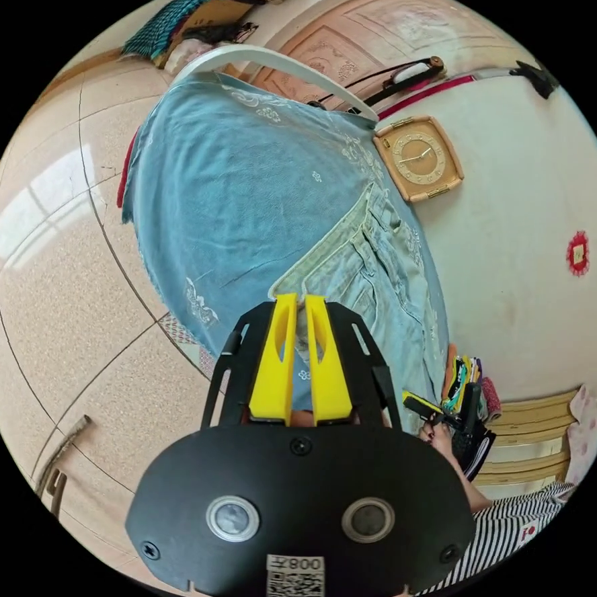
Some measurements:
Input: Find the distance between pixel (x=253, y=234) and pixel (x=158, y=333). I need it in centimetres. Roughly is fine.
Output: Around 45 cm, point to point.
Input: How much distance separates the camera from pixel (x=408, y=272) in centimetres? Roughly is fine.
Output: 43 cm.
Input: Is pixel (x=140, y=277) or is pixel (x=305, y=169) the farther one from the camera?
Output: The farther one is pixel (x=140, y=277).
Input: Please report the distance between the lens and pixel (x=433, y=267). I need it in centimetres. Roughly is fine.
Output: Roughly 75 cm.
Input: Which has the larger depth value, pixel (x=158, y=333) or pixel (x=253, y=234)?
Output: Pixel (x=158, y=333) is the more distant one.
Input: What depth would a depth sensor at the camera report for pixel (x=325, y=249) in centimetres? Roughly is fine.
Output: About 22 cm.
